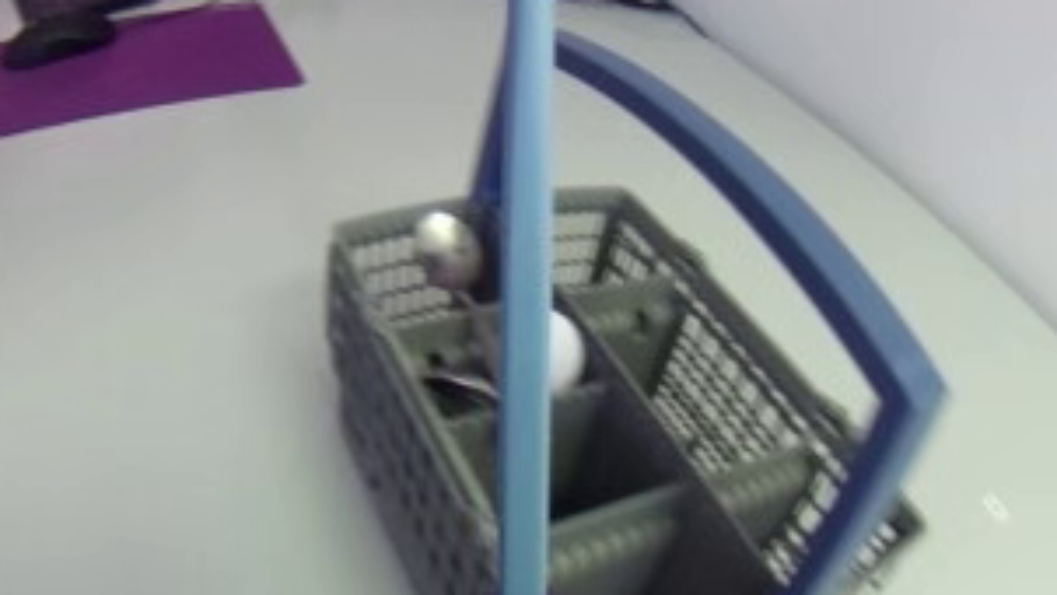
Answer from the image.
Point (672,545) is 3.5 inches above the tabletop.
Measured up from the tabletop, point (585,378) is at 4.0 inches.
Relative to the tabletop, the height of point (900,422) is 7.9 inches.
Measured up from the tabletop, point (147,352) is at 0.0 inches.
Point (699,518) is 4.1 inches above the tabletop.
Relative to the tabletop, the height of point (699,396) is 2.9 inches.
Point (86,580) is 0.0 inches above the tabletop.
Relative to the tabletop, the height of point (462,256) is 4.5 inches.
